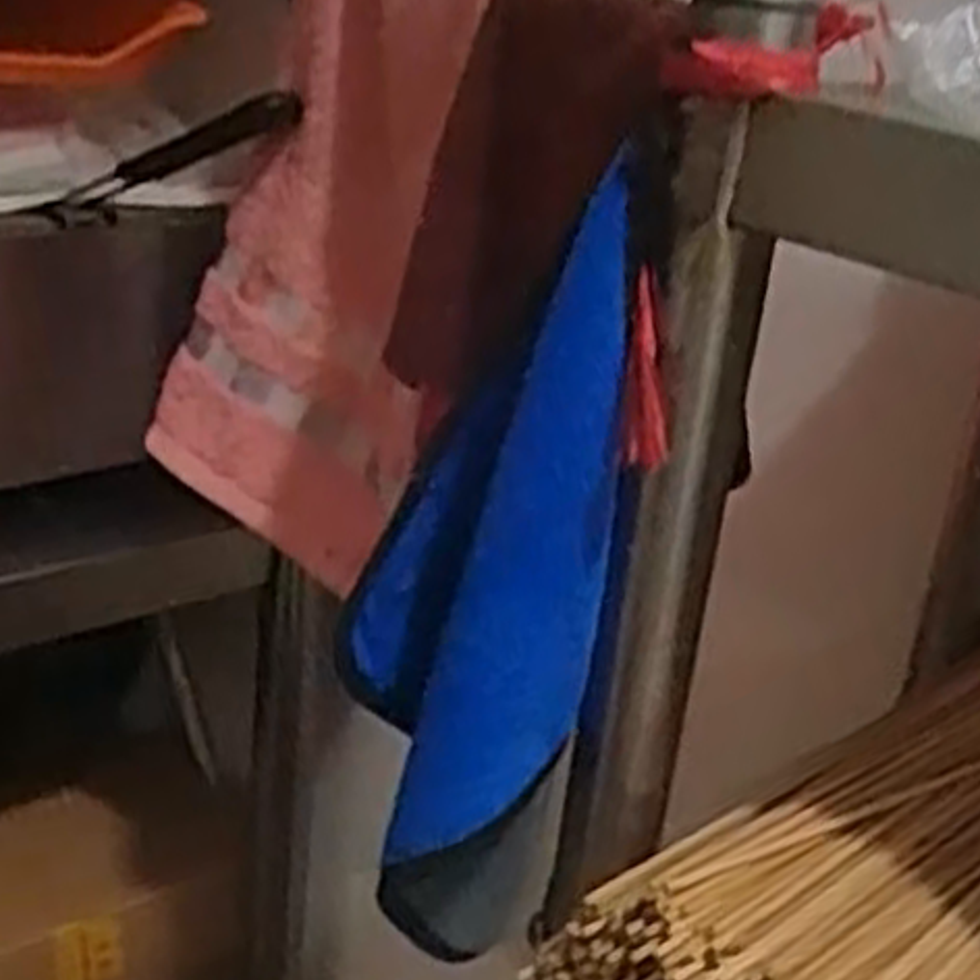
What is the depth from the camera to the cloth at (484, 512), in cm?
53.4
